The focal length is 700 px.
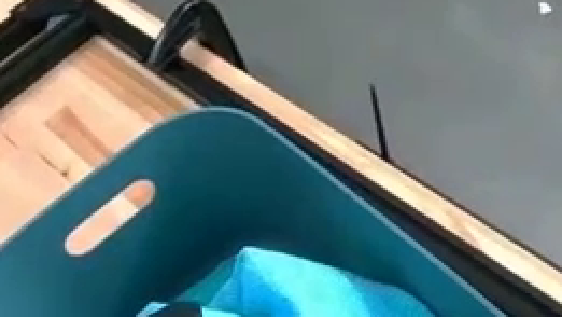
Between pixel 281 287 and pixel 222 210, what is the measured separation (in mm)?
138

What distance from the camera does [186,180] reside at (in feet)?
1.378

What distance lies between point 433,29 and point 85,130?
1.383 m

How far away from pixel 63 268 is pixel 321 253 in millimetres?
147

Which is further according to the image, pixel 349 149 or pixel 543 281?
pixel 349 149

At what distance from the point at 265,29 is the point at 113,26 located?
4.456ft

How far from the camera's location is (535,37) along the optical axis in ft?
5.608

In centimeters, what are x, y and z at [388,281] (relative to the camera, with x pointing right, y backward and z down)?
(5.7, -36.0, 6.5)

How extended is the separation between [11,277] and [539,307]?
0.972ft

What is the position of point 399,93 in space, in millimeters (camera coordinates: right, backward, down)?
(297, -1718, -158)

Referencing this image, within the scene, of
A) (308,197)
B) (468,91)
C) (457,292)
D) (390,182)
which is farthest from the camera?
(468,91)

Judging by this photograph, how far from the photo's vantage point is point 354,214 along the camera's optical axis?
0.346 metres

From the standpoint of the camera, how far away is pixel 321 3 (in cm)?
200.1

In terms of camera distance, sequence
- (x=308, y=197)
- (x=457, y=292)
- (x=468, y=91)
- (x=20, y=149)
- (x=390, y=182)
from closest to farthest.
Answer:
1. (x=457, y=292)
2. (x=308, y=197)
3. (x=390, y=182)
4. (x=20, y=149)
5. (x=468, y=91)

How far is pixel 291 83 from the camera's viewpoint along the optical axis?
1.838 meters

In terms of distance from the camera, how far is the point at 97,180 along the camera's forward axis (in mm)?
389

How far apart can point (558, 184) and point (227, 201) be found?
117.9cm

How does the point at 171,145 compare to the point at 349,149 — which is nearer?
the point at 171,145

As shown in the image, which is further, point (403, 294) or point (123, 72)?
point (123, 72)

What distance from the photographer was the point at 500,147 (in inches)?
60.47

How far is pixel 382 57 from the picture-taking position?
1.807 m

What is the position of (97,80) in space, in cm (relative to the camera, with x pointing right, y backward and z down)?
(-15.8, -63.5, -6.6)

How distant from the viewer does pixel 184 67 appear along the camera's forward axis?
610 millimetres
